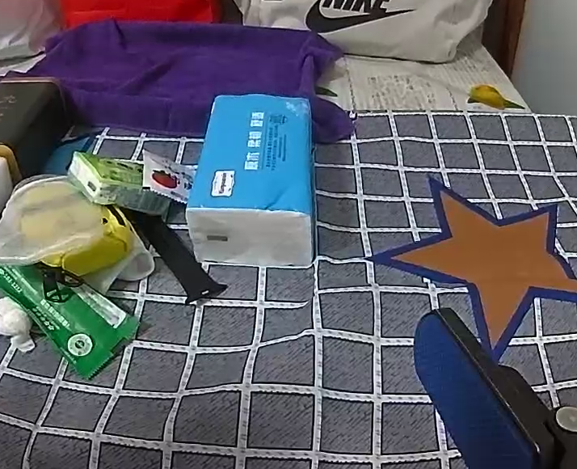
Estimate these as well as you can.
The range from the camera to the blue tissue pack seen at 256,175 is 358mm.
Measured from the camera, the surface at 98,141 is 474mm away.
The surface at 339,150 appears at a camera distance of 476mm.
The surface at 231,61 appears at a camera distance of 596mm.
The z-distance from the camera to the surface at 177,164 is 444mm.
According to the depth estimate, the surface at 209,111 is 468mm from the camera.
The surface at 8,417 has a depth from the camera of 264mm.
